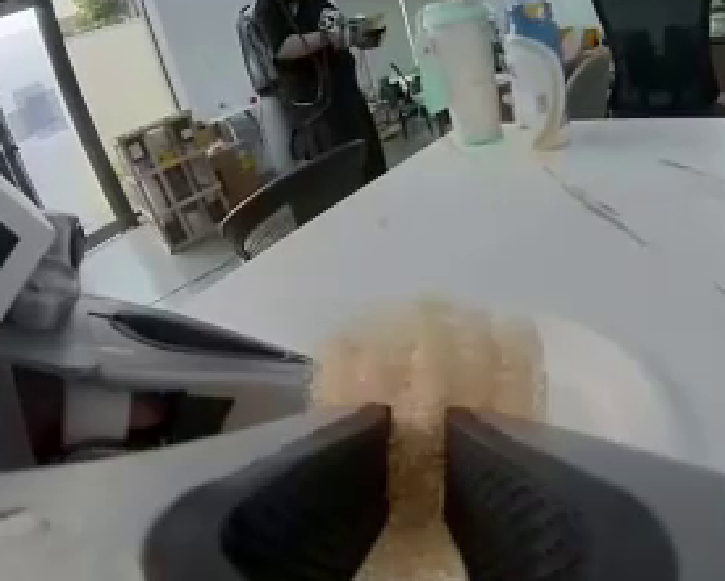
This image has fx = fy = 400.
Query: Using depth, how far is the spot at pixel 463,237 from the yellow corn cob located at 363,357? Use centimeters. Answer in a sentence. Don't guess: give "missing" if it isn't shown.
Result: missing
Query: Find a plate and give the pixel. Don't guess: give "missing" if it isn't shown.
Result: 634,395
